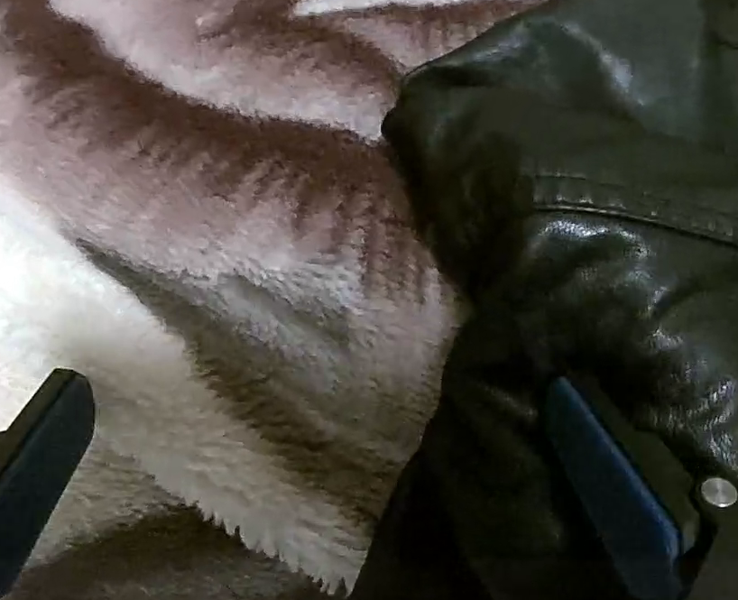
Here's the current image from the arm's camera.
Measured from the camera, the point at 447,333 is 149 mm away.
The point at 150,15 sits 158 mm from the camera.
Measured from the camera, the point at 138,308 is 137 mm away.
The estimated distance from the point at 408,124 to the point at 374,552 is 115 mm.
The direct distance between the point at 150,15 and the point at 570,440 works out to 175 mm.
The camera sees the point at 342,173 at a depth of 154 mm.
